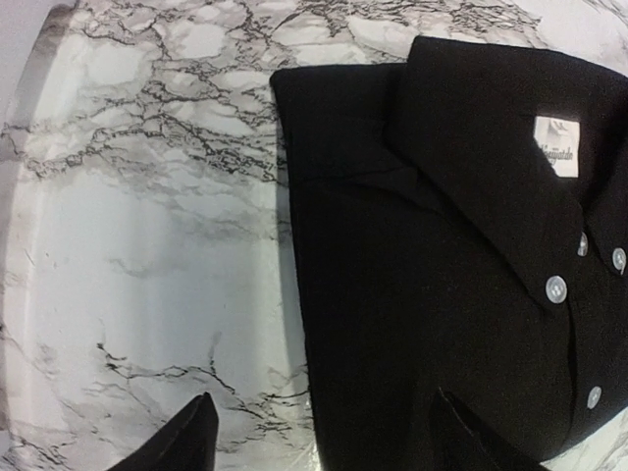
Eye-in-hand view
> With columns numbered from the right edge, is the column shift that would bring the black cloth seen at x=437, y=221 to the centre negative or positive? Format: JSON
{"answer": "positive"}
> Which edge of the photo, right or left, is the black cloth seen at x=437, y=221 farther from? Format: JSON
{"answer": "left"}
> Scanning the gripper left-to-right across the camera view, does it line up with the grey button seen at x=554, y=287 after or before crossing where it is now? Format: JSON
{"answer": "after"}
